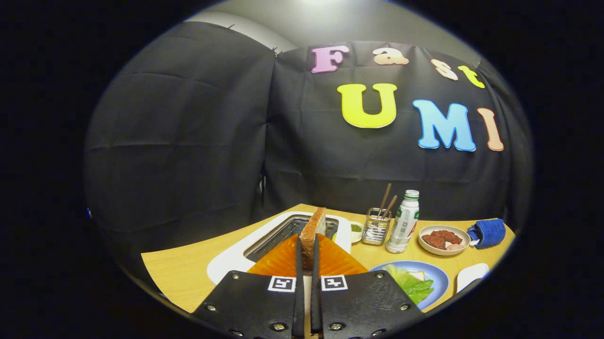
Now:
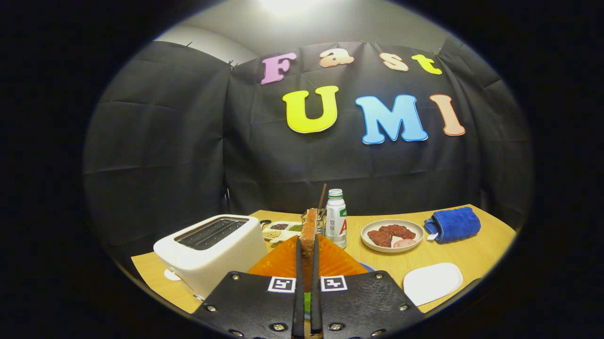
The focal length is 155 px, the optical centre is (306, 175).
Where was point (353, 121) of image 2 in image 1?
[409, 122]
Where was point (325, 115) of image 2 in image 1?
[384, 112]
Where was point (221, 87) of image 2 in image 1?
[266, 71]
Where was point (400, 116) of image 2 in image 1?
[454, 124]
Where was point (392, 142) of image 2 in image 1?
[445, 149]
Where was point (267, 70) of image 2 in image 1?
[318, 59]
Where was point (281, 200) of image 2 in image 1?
[327, 195]
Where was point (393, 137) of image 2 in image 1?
[447, 144]
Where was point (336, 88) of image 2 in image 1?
[394, 87]
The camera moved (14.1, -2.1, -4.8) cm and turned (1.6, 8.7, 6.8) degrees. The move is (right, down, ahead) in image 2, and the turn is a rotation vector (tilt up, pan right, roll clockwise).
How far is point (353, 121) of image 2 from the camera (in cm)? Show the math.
Same point in image 1: (409, 122)
Lens distortion: too large to triangulate
Depth ≈ 71.3 cm
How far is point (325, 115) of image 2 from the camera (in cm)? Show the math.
Same point in image 1: (384, 112)
Lens distortion: too large to triangulate
Depth ≈ 75.2 cm
